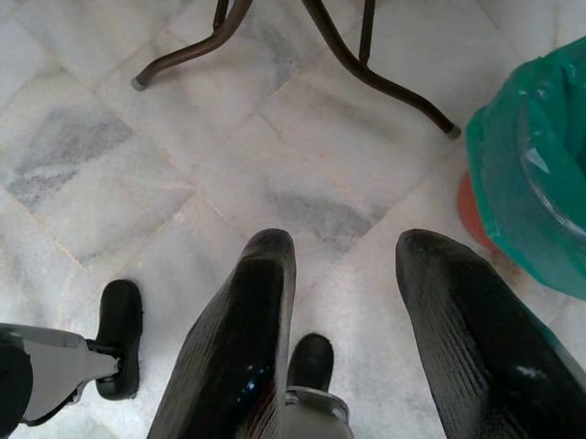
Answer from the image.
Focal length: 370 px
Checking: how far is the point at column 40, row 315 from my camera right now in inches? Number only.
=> 26.0
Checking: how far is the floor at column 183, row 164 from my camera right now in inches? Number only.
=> 28.3
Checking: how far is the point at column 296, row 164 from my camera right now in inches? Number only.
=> 28.1
